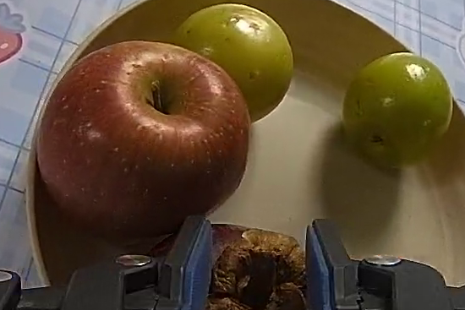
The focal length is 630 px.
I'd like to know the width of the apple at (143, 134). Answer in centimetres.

6.1 cm

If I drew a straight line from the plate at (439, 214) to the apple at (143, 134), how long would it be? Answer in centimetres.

15.4 cm

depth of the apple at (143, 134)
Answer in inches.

6.6 in

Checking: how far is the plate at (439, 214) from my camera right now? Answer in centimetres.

26.5 cm

